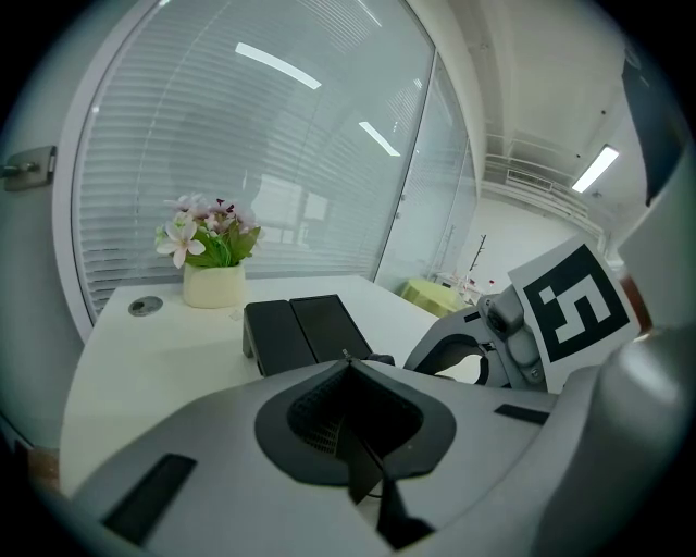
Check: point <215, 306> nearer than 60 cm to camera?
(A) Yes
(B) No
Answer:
A
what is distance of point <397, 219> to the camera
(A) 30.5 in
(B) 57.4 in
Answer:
A
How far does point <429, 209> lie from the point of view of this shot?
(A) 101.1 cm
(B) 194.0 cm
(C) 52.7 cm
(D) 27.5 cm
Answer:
A
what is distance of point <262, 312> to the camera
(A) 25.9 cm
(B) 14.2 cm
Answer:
B
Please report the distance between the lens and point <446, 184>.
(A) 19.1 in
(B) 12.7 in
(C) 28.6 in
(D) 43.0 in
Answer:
D
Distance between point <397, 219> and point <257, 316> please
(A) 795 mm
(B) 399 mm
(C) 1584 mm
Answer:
A
